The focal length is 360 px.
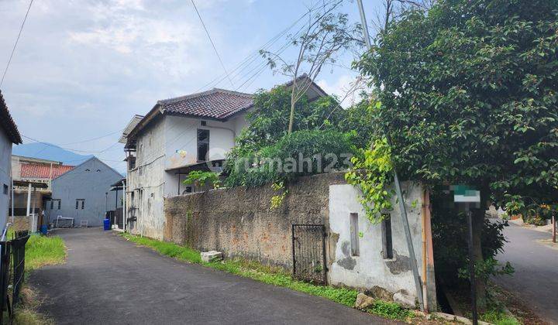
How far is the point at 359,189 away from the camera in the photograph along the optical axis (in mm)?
6992

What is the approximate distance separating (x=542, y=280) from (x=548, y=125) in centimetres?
671

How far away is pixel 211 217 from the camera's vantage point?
41.8 feet

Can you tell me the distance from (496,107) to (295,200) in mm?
4834

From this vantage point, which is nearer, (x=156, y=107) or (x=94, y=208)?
(x=156, y=107)

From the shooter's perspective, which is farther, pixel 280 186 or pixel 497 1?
pixel 280 186

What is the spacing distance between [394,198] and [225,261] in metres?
6.89

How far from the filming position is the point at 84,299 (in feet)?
22.8

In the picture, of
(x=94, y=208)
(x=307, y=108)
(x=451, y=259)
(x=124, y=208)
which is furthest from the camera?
(x=94, y=208)

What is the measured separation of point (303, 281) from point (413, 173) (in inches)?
151

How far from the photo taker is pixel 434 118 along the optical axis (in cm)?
577

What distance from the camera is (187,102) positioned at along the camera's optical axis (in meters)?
18.2

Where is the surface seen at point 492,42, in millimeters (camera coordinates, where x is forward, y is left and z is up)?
(5344, -3213, 1814)

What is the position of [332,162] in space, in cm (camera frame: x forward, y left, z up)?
(880, -132, -1)

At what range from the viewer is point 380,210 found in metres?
6.41

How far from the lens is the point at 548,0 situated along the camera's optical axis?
524 centimetres

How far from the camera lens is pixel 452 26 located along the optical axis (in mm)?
5949

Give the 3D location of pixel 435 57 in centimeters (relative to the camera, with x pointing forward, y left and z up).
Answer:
(598, -263, 177)

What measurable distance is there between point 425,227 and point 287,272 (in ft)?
13.3

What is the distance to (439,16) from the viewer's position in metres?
6.19

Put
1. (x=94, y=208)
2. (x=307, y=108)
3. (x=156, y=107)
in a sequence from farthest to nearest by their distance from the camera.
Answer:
(x=94, y=208) > (x=156, y=107) > (x=307, y=108)

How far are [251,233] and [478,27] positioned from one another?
24.6ft

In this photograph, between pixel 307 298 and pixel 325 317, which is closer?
pixel 325 317
